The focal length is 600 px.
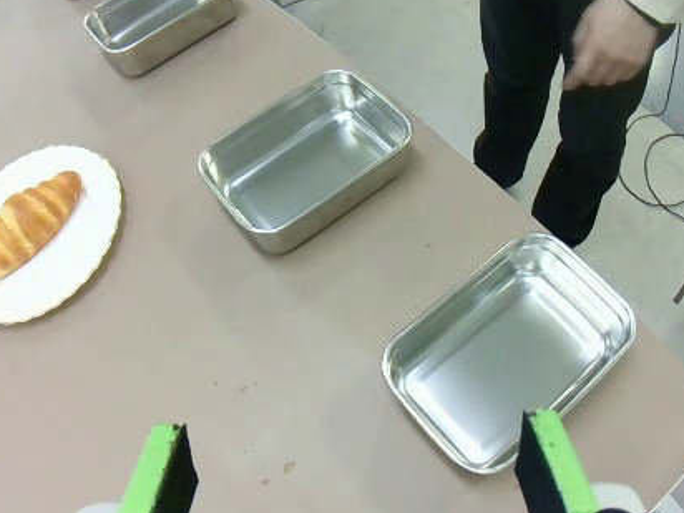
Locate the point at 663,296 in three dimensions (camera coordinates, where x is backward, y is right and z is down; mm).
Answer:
(-1427, 849, 101)

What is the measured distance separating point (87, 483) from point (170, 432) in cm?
41.6

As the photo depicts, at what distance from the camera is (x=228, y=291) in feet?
1.787

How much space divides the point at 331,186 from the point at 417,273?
0.125 metres

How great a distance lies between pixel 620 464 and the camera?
0.433 meters

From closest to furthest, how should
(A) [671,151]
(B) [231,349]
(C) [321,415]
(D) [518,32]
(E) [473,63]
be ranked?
(C) [321,415], (B) [231,349], (D) [518,32], (A) [671,151], (E) [473,63]

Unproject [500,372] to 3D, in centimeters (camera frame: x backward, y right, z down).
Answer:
(-48.1, 13.2, 9.6)

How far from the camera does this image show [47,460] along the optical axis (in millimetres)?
480

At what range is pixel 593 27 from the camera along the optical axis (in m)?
0.556

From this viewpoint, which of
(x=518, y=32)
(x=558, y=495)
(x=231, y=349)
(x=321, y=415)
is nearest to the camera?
(x=558, y=495)

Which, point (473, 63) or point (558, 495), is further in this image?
point (473, 63)

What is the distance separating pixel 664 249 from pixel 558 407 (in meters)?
1.292

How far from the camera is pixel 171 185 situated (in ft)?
2.012

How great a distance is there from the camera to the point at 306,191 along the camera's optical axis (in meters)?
0.586

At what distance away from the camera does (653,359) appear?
471 mm

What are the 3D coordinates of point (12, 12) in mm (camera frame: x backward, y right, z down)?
(-833, -543, -409)

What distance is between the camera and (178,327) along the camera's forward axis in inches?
20.96

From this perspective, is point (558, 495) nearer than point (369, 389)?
Yes

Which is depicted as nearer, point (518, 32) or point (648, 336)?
point (648, 336)

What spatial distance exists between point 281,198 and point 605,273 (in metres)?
1.173

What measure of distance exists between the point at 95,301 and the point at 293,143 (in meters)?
0.256

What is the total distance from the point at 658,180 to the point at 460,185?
1.318m

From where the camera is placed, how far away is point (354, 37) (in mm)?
2057
